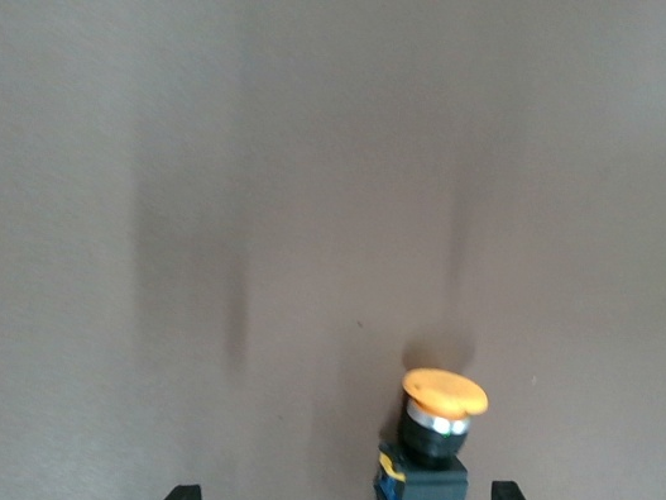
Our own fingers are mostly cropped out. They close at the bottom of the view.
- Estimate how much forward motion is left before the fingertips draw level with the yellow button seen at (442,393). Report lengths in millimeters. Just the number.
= 54
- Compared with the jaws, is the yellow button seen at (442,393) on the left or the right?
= right
